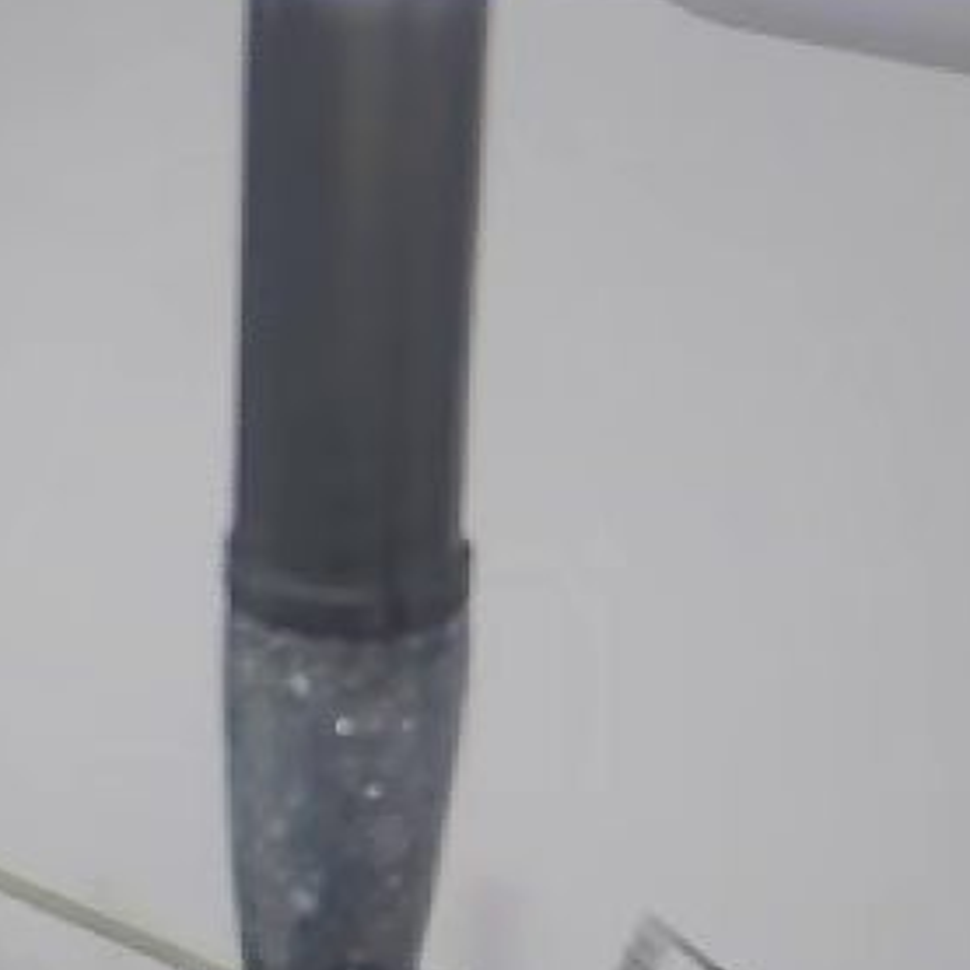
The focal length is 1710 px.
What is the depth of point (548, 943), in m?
0.363
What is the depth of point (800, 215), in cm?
61.5
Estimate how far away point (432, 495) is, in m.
0.092
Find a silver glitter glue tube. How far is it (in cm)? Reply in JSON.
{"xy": [344, 562], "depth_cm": 9.2}
